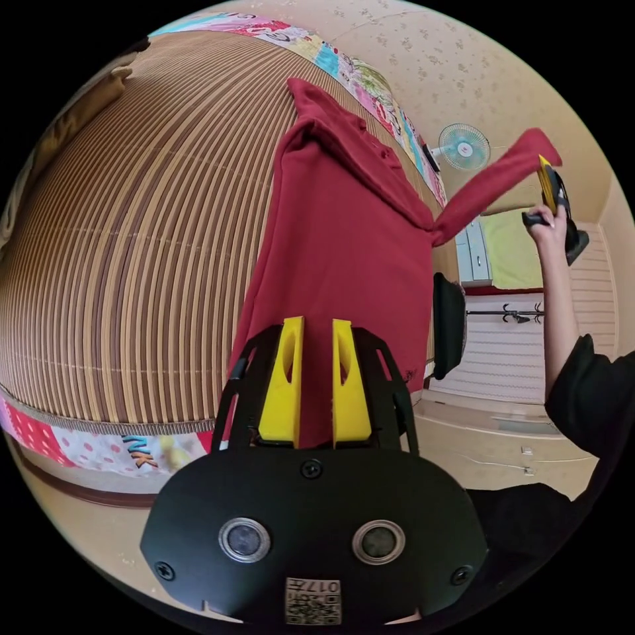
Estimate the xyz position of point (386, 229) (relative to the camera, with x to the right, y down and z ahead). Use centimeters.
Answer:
(12.5, -18.2, 32.0)

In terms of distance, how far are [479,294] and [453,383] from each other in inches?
51.77

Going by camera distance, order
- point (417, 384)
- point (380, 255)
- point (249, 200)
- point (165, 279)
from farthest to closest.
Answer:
point (417, 384), point (380, 255), point (249, 200), point (165, 279)

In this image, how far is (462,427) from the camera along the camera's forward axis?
129.7cm

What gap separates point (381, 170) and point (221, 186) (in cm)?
34.8

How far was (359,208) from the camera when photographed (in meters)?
0.270

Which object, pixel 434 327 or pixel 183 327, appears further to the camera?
pixel 434 327

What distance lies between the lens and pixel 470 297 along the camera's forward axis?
2026 mm

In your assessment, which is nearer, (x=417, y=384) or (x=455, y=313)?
(x=417, y=384)

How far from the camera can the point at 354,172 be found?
0.847 feet

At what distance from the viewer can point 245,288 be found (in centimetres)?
15.8

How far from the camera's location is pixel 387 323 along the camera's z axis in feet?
1.042

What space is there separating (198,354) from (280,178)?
0.204 meters

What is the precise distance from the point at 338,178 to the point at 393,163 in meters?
0.297

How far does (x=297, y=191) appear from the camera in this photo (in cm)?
18.6

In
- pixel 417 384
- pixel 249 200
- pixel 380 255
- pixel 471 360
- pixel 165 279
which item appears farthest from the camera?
pixel 471 360

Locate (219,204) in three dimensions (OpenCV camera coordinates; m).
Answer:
(-0.095, -0.111, 0.137)

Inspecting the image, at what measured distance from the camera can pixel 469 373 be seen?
6.731 feet

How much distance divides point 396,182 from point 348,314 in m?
0.373

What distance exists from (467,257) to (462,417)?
181.9 centimetres

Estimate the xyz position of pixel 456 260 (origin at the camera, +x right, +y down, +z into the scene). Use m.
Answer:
(0.851, -0.399, 0.958)

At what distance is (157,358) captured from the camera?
10.7 cm

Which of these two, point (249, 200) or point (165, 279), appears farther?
point (249, 200)
